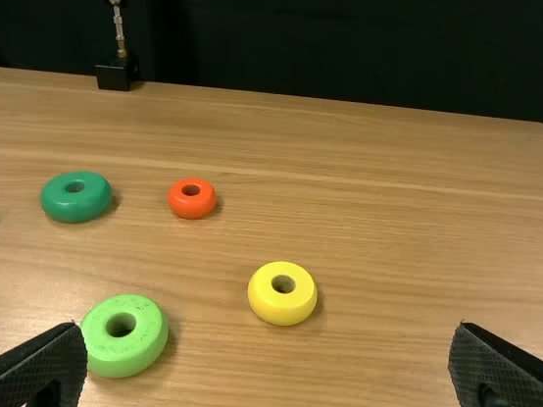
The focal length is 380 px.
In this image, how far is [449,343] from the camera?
0.872 feet

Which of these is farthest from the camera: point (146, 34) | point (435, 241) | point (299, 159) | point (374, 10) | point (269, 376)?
point (146, 34)

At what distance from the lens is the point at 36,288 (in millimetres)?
267

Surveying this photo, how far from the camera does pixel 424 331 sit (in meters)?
0.27

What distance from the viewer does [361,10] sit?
615mm

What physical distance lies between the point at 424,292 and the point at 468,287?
0.04 metres

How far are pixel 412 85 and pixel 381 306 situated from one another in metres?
0.51

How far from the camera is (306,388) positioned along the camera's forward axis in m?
0.23

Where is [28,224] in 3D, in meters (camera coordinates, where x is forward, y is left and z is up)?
(0.319, 0.207, -0.018)

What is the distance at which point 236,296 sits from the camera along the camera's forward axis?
0.919ft

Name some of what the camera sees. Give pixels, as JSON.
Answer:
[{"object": "yellow ring", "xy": [284, 294]}]

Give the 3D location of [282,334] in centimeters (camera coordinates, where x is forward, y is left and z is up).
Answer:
(25.9, -0.8, -9.0)

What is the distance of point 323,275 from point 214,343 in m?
0.10

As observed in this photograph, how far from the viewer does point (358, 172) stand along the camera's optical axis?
17.21 inches

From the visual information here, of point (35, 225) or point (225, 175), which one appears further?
point (225, 175)

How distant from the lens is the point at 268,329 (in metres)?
0.26

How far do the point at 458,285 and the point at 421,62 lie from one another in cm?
47.1

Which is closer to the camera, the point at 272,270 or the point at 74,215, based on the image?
the point at 272,270
